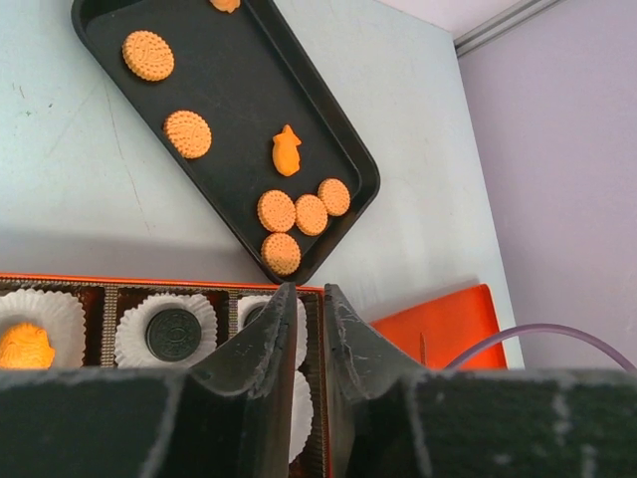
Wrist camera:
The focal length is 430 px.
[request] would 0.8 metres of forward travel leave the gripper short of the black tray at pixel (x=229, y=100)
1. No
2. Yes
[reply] 1
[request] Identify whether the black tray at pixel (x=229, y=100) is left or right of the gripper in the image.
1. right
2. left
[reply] 2
